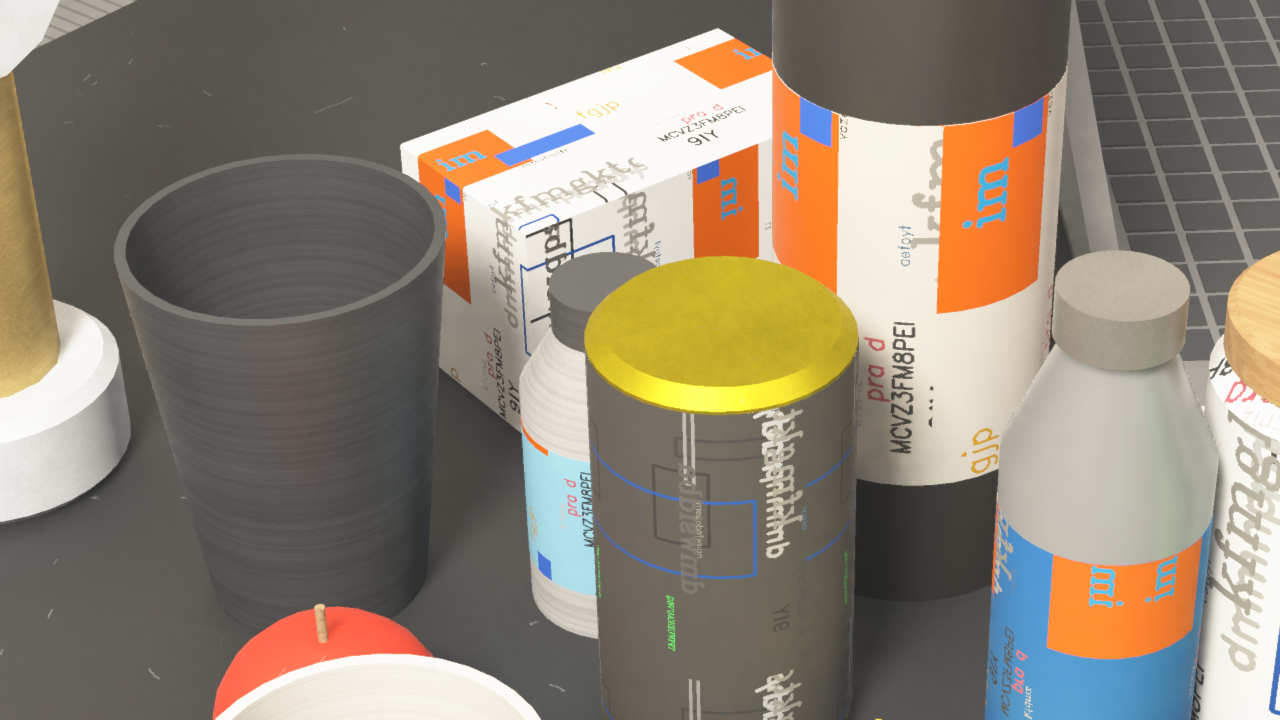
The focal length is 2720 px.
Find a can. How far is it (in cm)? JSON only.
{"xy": [723, 492], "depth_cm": 64.0}
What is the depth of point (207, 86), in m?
1.021
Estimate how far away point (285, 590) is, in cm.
73.5
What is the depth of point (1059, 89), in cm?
69.0
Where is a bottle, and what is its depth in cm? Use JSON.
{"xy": [1103, 507], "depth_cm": 61.6}
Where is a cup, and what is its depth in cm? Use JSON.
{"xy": [298, 395], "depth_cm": 69.1}
